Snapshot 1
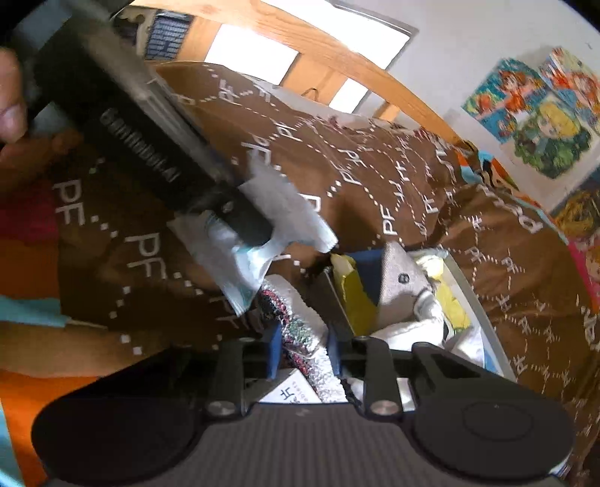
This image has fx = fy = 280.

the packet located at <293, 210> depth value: 155 mm.
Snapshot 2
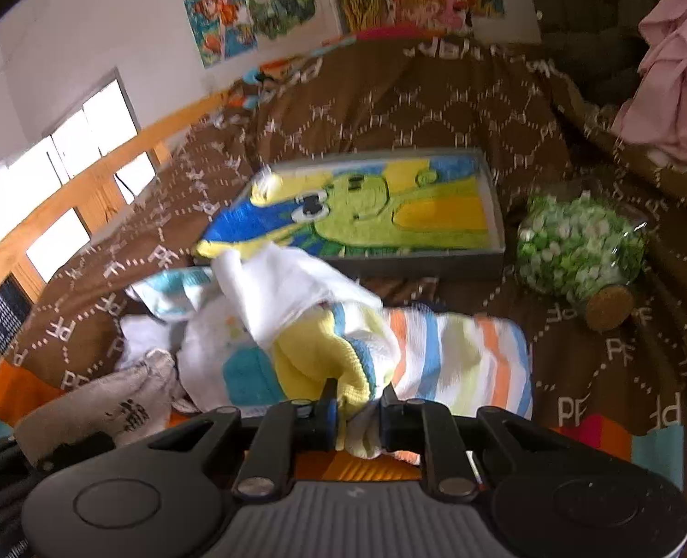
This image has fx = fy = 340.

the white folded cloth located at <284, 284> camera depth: 233 mm.
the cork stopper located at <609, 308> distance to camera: 212 mm.
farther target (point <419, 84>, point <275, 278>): Point <419, 84>.
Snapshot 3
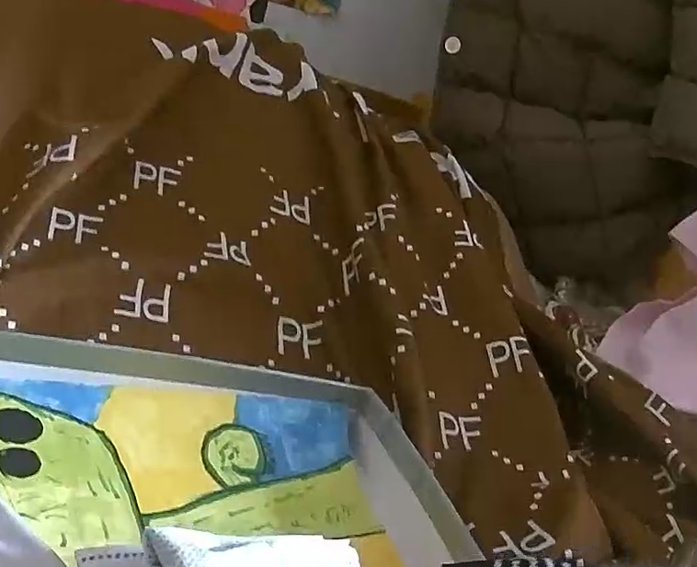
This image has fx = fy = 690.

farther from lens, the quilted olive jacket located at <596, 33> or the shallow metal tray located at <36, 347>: The quilted olive jacket.
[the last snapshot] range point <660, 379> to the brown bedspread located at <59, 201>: 448 mm.
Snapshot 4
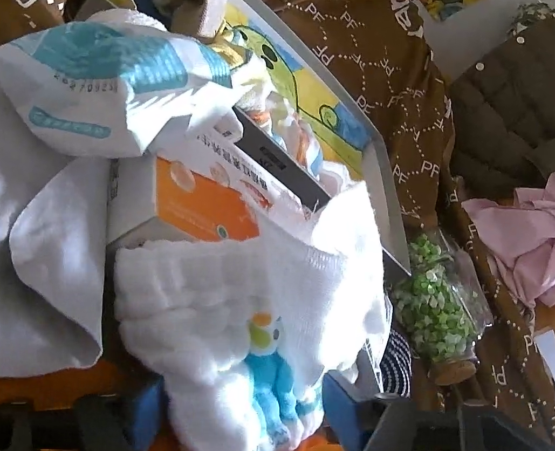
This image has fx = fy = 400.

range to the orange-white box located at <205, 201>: 166 mm.
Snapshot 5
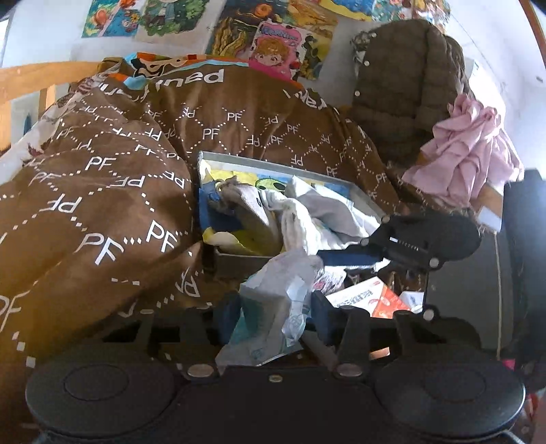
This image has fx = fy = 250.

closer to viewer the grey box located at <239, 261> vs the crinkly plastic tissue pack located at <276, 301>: The crinkly plastic tissue pack.
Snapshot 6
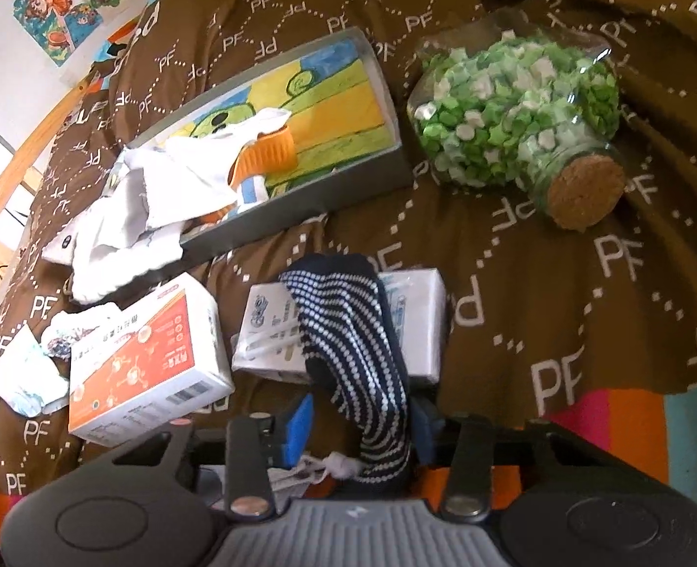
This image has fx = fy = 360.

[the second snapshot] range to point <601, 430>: 161 mm.
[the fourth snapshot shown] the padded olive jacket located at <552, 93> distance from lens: 746 mm.
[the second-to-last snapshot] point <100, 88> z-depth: 454 mm.
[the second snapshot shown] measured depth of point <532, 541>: 35 mm.
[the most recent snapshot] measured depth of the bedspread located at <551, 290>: 157 mm.
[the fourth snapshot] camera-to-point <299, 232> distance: 135 mm.
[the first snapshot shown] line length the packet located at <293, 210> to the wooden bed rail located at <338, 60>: 427 mm.
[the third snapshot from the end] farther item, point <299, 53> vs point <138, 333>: Point <299, 53>.
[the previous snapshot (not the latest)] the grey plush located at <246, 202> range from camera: 235 mm.
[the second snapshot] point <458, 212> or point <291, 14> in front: Point <458, 212>.
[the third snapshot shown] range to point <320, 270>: 474 mm.
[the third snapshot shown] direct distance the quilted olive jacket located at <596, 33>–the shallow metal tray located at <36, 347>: 664 mm.
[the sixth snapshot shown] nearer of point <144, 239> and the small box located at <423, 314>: The small box located at <423, 314>.
